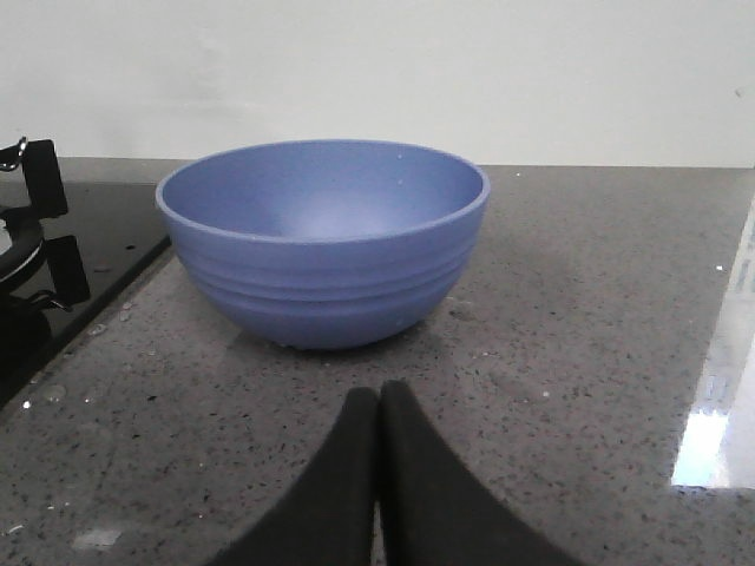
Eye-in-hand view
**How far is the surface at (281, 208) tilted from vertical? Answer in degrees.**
19°

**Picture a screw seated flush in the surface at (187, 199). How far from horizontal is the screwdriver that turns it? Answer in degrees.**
22°

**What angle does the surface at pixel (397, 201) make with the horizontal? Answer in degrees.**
73°

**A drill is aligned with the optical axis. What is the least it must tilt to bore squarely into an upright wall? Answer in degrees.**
27°

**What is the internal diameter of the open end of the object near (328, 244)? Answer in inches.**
5.7 inches

